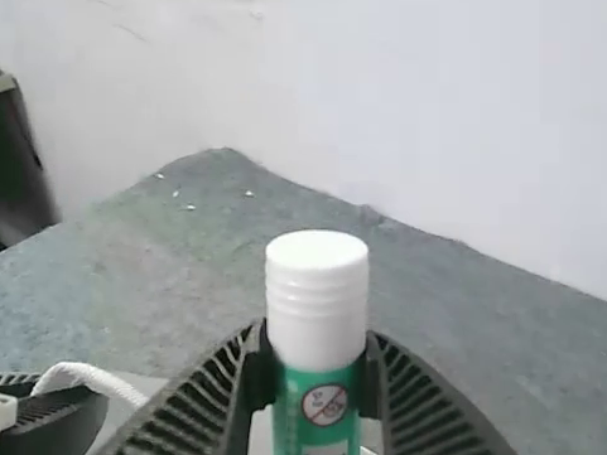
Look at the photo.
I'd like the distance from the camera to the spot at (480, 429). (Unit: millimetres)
That's 92 millimetres.

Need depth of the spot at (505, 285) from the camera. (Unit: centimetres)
58.6 centimetres, roughly.

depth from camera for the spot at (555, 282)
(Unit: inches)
It's about 22.6 inches away.

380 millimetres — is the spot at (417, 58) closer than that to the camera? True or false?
False

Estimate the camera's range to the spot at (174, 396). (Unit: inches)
Looks like 4.0 inches.

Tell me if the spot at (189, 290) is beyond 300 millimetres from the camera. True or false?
True

